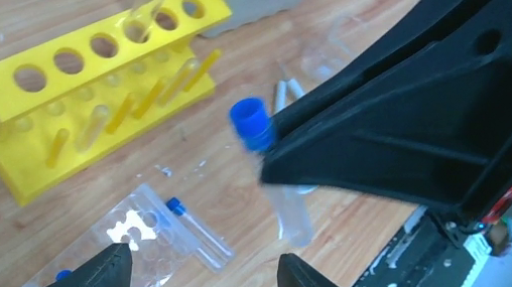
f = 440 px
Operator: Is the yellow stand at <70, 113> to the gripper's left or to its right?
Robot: left
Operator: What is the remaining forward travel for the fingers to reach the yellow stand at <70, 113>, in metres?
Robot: 0.225 m
